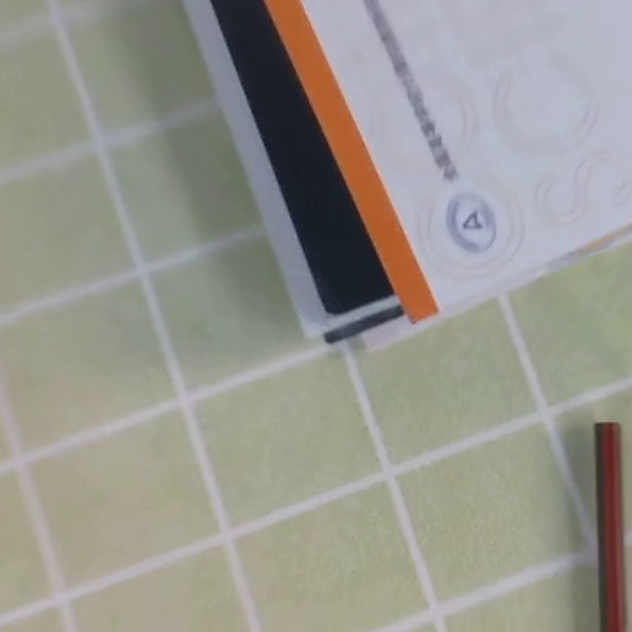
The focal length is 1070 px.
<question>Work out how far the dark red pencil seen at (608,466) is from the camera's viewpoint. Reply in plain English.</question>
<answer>Somewhere near 299 mm.</answer>
